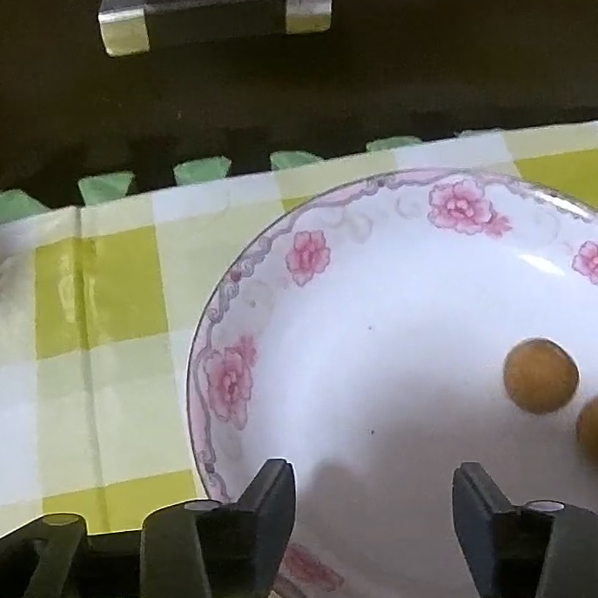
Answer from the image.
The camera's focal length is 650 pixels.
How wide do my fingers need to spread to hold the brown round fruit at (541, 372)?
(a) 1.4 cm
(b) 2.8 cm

(b) 2.8 cm

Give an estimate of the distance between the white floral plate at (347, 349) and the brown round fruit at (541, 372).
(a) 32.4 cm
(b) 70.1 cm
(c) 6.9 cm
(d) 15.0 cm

(c) 6.9 cm

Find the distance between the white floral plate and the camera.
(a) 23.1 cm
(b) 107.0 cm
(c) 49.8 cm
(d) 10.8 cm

(a) 23.1 cm

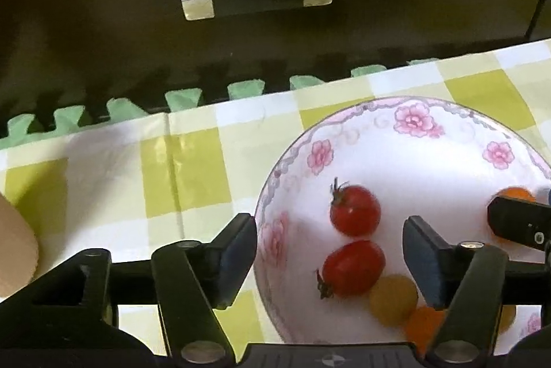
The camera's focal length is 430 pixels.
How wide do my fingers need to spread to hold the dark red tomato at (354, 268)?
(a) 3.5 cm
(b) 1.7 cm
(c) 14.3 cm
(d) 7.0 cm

(a) 3.5 cm

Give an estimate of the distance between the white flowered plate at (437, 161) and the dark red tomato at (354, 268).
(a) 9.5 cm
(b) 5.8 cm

(a) 9.5 cm

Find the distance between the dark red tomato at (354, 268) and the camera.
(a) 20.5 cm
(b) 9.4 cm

(a) 20.5 cm

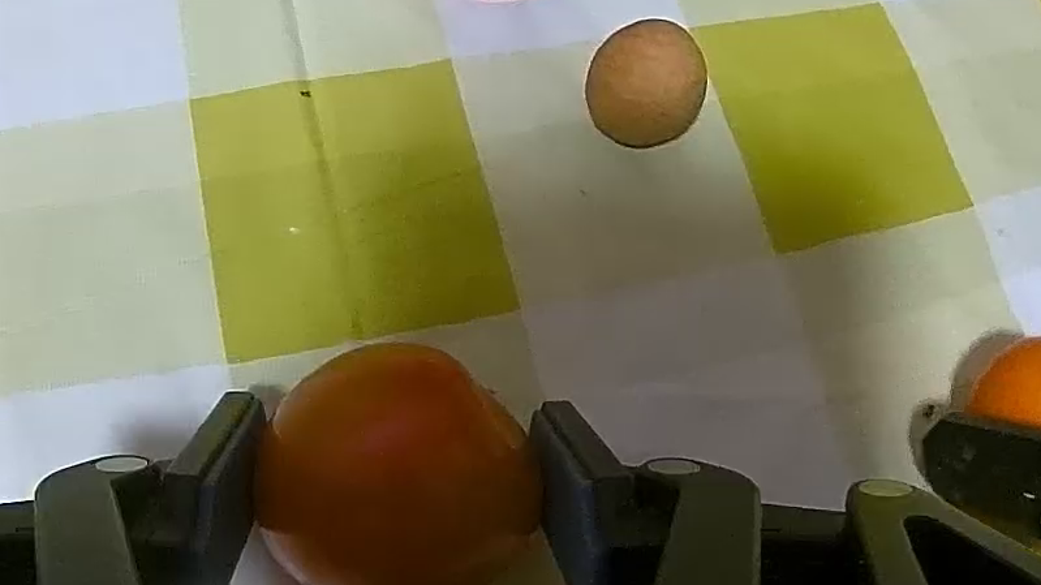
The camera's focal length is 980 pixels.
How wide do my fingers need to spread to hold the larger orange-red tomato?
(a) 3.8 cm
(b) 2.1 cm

(a) 3.8 cm

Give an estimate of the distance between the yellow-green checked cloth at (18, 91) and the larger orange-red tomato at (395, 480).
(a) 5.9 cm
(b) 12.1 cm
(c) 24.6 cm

(b) 12.1 cm

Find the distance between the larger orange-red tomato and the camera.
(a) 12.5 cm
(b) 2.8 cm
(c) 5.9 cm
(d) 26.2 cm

(a) 12.5 cm

